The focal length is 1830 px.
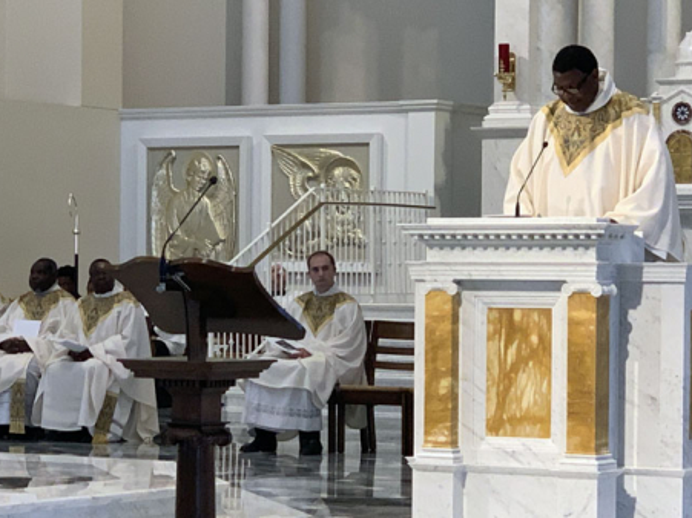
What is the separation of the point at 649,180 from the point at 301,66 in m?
12.9

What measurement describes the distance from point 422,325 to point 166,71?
529 inches

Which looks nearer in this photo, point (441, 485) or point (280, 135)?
point (441, 485)

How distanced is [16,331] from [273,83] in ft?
26.7

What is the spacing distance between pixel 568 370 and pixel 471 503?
0.62m

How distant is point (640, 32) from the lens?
59.3 feet

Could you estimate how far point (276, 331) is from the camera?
5.35 metres

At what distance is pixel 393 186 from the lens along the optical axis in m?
16.6

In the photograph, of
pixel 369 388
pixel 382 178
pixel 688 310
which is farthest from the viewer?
pixel 382 178

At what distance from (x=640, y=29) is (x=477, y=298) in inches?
477

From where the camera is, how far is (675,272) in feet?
20.6

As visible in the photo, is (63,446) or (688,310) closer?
(688,310)

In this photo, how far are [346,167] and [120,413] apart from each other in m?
5.62

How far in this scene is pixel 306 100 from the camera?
19.9 meters

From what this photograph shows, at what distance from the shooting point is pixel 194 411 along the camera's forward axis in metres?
5.28

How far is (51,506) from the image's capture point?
7.73 meters

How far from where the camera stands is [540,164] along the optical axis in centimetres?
709

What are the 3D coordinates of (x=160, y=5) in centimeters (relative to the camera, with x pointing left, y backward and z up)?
(197, -1949, 270)

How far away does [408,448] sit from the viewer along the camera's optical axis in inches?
418

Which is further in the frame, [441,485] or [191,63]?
[191,63]

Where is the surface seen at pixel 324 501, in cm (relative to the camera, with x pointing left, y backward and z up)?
(10, -855, -113)

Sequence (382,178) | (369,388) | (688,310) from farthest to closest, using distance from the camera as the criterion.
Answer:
(382,178), (369,388), (688,310)

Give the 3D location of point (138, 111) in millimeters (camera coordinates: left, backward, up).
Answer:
(2015, -17845, 1441)
